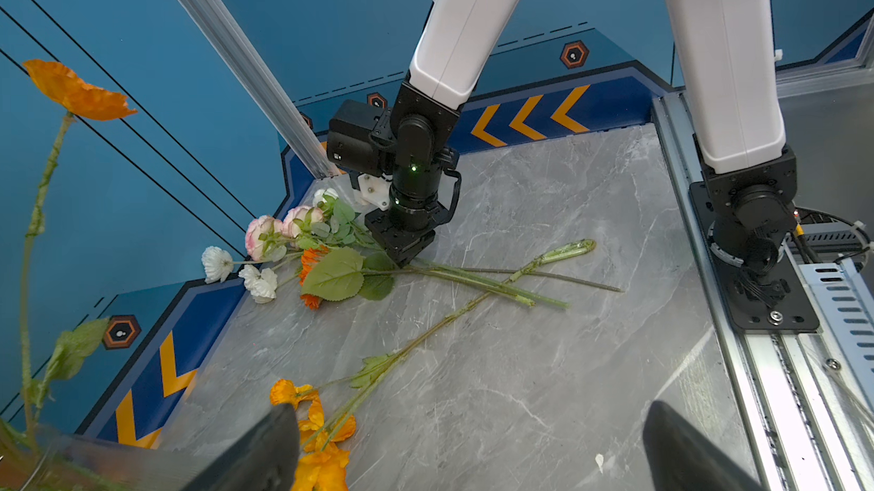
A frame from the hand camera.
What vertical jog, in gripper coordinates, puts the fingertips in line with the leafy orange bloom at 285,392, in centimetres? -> down by 28.3 cm
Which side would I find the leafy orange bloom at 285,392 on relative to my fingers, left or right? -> left
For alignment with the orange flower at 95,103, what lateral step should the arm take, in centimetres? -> left by 27.0 cm
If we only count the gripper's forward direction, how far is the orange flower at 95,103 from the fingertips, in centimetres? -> approximately 20.8 cm
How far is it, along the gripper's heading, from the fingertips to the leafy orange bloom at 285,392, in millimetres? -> approximately 241 mm
